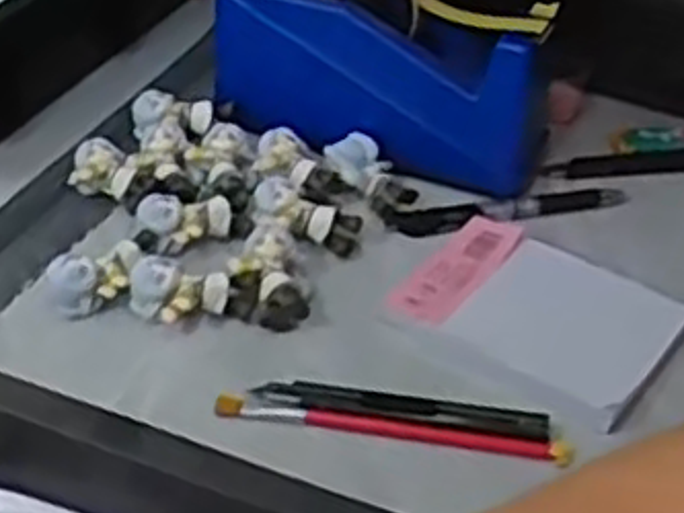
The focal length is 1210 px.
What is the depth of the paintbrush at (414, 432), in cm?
57.5
